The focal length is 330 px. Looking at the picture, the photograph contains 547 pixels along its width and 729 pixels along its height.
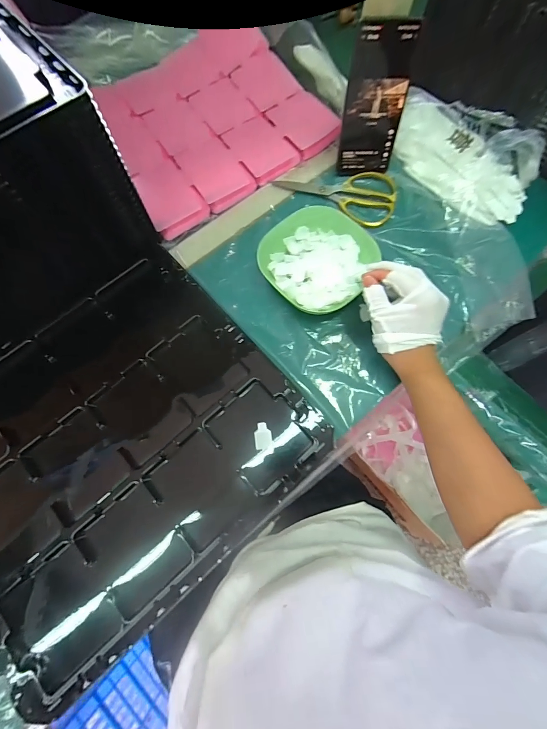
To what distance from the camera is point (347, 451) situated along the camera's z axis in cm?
39.3

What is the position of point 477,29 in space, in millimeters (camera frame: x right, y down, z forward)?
(273, -450, 438)

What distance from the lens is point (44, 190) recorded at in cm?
30.9

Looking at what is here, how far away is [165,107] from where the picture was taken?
526 millimetres

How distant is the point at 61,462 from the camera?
618 millimetres

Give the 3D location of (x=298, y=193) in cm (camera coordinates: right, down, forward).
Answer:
(3.7, -25.8, 49.4)

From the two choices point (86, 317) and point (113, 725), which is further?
point (113, 725)

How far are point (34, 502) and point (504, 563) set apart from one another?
809 millimetres

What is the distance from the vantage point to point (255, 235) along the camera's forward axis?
47.2 cm

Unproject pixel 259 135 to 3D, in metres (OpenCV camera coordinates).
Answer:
(-0.021, -0.353, 0.504)

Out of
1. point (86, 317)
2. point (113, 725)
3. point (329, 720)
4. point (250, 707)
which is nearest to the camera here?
point (329, 720)

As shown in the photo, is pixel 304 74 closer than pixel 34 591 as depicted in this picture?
No

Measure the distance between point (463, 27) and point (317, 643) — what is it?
74.5 centimetres

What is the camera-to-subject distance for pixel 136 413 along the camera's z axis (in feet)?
1.880

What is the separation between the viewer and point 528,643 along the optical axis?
197 millimetres

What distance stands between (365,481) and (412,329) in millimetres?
808

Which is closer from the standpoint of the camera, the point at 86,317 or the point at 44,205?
the point at 44,205

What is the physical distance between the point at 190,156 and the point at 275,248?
7.86 inches

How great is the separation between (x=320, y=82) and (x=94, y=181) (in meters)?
0.453

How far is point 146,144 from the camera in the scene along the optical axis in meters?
0.491

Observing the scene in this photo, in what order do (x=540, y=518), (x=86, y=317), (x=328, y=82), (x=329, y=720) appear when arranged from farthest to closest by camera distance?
(x=328, y=82)
(x=86, y=317)
(x=540, y=518)
(x=329, y=720)

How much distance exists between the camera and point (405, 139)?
0.492m

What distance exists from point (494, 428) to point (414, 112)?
2.275 ft
